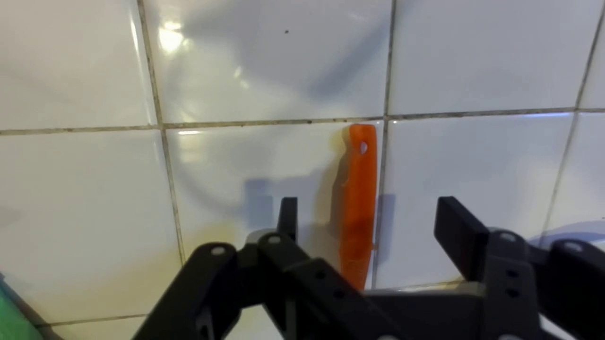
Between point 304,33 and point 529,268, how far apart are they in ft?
0.412

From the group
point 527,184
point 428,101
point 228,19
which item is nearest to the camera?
point 228,19

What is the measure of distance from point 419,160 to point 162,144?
13.3 cm

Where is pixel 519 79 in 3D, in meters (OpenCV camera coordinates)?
(0.111, -0.048, 0.180)

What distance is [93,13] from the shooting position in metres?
0.145

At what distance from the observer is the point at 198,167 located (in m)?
0.173

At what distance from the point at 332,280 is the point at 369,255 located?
0.337 feet

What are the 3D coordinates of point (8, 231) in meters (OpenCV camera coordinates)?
(-0.148, 0.029, 0.173)

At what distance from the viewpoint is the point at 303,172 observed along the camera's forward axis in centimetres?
18.1

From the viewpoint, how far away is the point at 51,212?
172mm

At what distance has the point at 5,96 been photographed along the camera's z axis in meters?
0.151

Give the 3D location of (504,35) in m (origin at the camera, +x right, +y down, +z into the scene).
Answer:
(0.098, -0.067, 0.171)

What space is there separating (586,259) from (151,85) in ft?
0.580

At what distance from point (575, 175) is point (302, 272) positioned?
19.8cm

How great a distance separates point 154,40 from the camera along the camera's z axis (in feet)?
0.495

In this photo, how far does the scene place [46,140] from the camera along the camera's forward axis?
160 mm

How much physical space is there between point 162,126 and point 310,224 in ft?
0.299

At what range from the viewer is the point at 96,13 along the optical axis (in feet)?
0.475

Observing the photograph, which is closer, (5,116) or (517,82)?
(5,116)

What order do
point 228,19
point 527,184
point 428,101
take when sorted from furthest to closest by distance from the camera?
point 527,184 → point 428,101 → point 228,19

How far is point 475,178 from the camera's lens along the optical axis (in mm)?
197

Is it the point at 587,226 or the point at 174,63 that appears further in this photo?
the point at 587,226

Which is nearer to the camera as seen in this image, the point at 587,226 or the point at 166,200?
the point at 166,200
